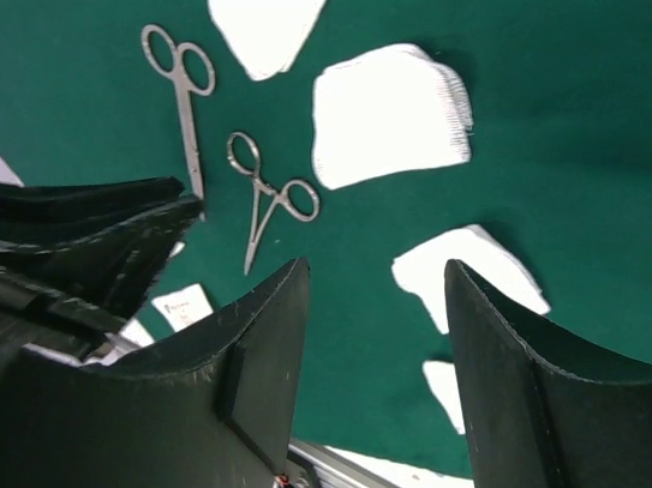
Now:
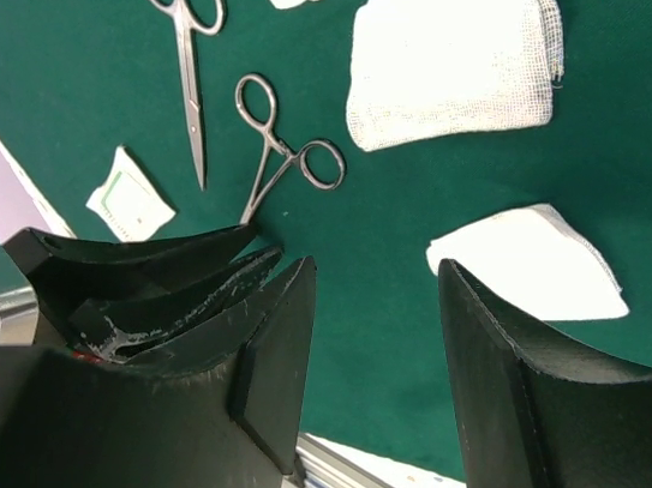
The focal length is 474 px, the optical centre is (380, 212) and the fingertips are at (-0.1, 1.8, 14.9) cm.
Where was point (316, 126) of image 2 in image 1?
[292, 170]
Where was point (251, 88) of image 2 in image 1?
[238, 142]
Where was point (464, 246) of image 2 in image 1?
[421, 261]
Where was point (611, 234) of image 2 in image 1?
[527, 246]
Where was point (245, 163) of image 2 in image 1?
[239, 202]
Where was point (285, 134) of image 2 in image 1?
[269, 178]
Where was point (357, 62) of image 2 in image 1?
[319, 120]
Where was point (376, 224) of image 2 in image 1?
[350, 248]
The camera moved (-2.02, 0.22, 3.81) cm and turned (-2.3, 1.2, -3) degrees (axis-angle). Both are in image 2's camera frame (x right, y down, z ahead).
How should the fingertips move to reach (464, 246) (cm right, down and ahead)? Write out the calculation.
In image 1: (421, 261)
Lens distortion: small
Without the rotation = (421, 261) rotated by (2.3, -1.2, 3) degrees = (409, 244)
Disparity in x = 409 - 464 = -55 px
Pixels from centre = 409 - 380 = 29 px
Depth = (focal length * move right - pixels from centre * move ahead) / disparity = (474 * (-2.02) - 29 * 3.81) / (-55) = (-957.48 - 110.49) / (-55) = -1067.97 / (-55) = 19.4 cm
Right of the camera = (x - centre x) * depth / focal length = (464 - 380) * 19.4 / 474 = 3.4 cm
Down from the camera = (y - centre y) * depth / focal length = (246 - 212) * 19.4 / 474 = 1.4 cm
Offset = (right, down, depth) - fingertips = (3.4, 1.4, 19.4) - (-0.1, 1.8, 14.9) = (3.5, -0.4, 4.5) cm
Between the fingers? no
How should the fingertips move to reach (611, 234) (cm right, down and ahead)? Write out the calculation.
In image 1: (527, 246)
Lens distortion: small
Without the rotation = (527, 246) rotated by (2.3, -1.2, 3) degrees = (514, 234)
Disparity in x = 514 - 611 = -97 px
Pixels from centre = 514 - 380 = 134 px
Depth = (focal length * move right - pixels from centre * move ahead) / disparity = (474 * (-2.02) - 134 * 3.81) / (-97) = (-957.48 - 510.54) / (-97) = -1468.02 / (-97) = 15.1 cm
Right of the camera = (x - centre x) * depth / focal length = (611 - 380) * 15.1 / 474 = 7.4 cm
Down from the camera = (y - centre y) * depth / focal length = (234 - 212) * 15.1 / 474 = 0.7 cm
Offset = (right, down, depth) - fingertips = (7.4, 0.7, 15.1) - (-0.1, 1.8, 14.9) = (7.5, -1.1, 0.2) cm
Between the fingers? no
